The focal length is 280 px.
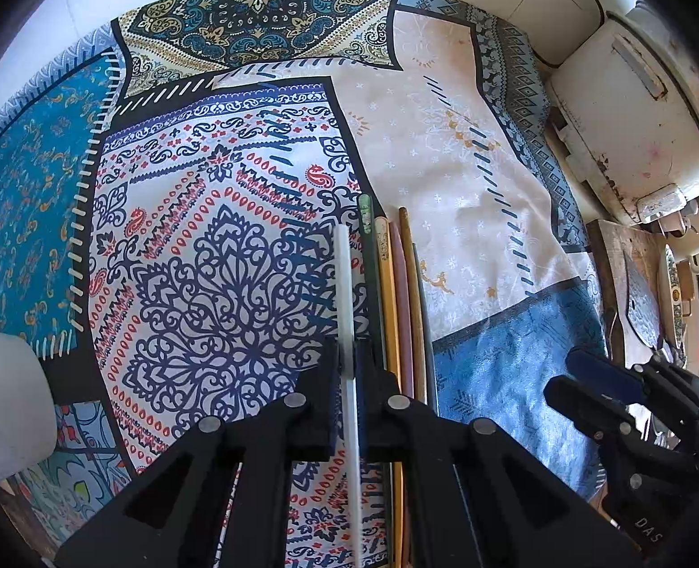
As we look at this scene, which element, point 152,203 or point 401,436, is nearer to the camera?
point 401,436

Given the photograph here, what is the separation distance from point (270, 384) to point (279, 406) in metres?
0.045

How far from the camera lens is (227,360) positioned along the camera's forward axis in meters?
0.115

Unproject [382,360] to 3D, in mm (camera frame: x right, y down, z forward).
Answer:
(15, 35, 124)

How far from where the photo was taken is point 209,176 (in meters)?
0.127

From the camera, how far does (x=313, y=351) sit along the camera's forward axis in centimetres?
12.5

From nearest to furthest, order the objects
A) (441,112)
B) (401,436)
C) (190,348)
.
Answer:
(401,436) < (190,348) < (441,112)

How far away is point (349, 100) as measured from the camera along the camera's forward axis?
16.1 cm

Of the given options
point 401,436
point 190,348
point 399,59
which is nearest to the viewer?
point 401,436

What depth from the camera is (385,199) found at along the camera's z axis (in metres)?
0.148

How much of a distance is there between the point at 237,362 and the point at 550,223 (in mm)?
245

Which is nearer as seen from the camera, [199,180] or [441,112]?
[199,180]

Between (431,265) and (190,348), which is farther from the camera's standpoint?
(431,265)

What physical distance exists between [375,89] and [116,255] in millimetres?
202

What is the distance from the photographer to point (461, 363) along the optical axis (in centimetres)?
14.2

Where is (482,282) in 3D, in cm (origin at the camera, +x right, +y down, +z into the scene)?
(8.1, -0.1, 15.6)

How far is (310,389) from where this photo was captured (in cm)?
8.7

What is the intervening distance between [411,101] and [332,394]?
20.4 cm

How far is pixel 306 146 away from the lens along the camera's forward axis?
0.476 feet

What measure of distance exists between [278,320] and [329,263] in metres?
0.037

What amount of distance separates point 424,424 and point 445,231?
4.57 inches

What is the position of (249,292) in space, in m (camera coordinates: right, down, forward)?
(-0.047, 0.004, 0.124)

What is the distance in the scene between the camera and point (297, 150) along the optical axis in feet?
0.470
